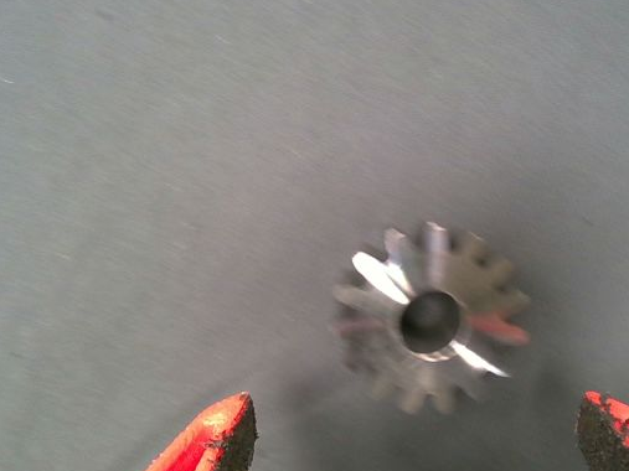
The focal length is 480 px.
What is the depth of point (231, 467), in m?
0.081
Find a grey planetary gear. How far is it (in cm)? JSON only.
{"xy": [423, 325], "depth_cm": 10.8}
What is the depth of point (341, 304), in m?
0.109
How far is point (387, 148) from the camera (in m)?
0.119
